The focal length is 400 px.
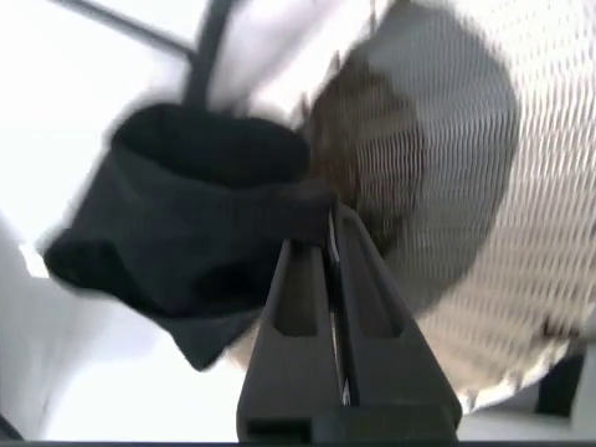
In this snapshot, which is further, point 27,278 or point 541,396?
point 541,396

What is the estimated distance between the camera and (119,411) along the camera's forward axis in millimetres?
606

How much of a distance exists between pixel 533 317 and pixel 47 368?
0.61 meters

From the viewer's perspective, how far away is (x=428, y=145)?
638mm

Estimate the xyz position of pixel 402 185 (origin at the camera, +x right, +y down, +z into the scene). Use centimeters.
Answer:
(16.9, -6.3, 66.2)

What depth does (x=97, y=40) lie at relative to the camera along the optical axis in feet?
1.76

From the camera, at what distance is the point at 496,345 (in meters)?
0.35

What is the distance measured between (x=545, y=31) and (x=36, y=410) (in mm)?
817

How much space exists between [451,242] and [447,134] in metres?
0.18

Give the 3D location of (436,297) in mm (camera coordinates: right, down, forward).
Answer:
(156, 83, 462)

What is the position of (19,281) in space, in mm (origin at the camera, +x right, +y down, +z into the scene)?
(-380, 78, 530)

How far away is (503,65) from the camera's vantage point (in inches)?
20.03

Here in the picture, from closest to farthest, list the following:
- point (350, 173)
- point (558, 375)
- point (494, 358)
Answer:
1. point (494, 358)
2. point (350, 173)
3. point (558, 375)

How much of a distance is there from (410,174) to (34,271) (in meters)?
0.57

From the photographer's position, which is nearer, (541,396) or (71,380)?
(71,380)

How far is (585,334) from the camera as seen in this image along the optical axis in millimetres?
319

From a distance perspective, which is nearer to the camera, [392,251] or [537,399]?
[392,251]

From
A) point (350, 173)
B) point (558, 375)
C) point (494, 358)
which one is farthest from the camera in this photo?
point (558, 375)

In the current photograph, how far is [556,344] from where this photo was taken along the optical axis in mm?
324

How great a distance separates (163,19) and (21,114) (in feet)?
0.77

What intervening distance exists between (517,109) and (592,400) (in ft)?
3.02

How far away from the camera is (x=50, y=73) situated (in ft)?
1.70

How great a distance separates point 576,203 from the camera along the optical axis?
41.9 cm
